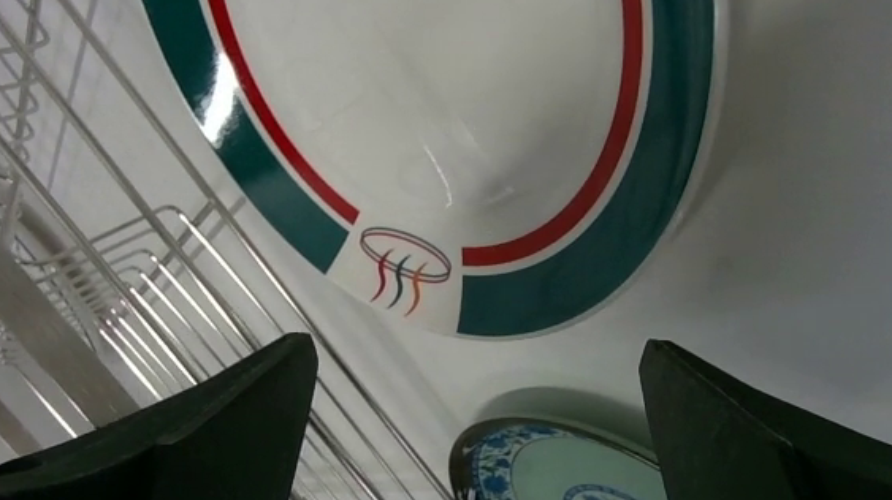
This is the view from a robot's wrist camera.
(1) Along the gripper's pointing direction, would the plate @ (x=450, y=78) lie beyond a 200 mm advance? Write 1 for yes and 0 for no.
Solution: 0
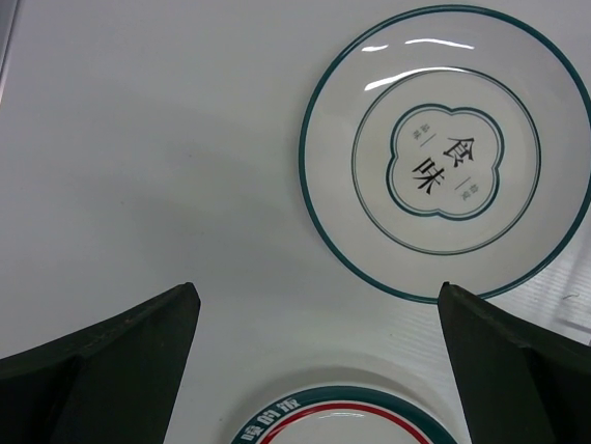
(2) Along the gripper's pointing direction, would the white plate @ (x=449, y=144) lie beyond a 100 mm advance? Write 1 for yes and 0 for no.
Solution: 1
